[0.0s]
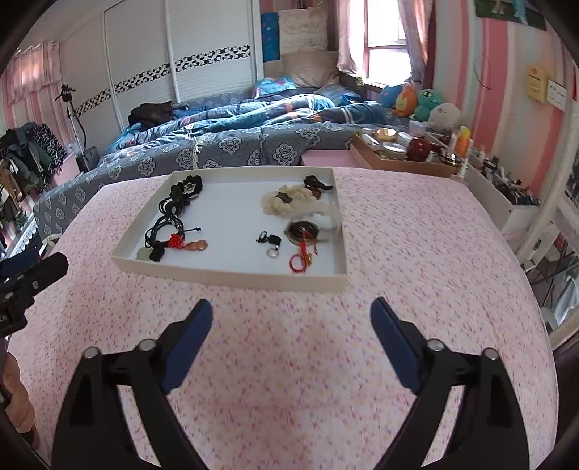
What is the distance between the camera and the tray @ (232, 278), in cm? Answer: 23.9
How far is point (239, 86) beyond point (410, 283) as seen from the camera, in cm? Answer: 180.3
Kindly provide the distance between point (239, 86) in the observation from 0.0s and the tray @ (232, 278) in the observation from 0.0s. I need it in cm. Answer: 257.3
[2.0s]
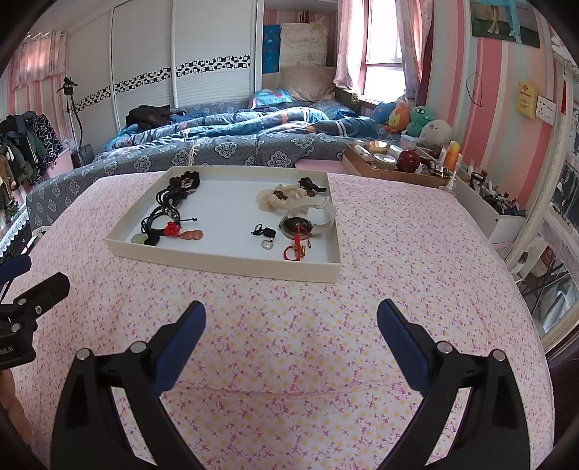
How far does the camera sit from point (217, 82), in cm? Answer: 199.1
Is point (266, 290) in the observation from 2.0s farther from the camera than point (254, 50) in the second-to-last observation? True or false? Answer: false
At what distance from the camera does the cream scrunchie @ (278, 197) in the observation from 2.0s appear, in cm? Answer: 35.8
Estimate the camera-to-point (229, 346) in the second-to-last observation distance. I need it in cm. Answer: 20.2
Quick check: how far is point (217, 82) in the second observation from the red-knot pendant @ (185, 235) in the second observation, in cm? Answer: 254.6
